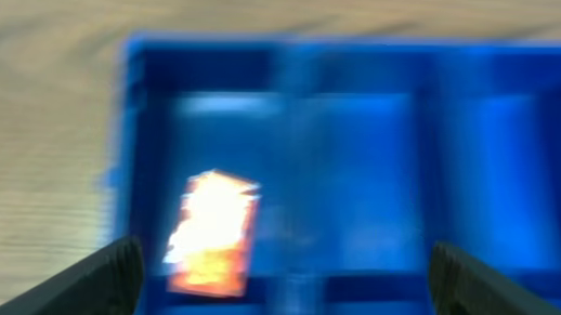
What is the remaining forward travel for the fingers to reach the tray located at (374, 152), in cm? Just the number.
18
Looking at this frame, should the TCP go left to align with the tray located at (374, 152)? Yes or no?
No
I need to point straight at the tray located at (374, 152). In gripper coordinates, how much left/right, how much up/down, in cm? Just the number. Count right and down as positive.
[7, 7]
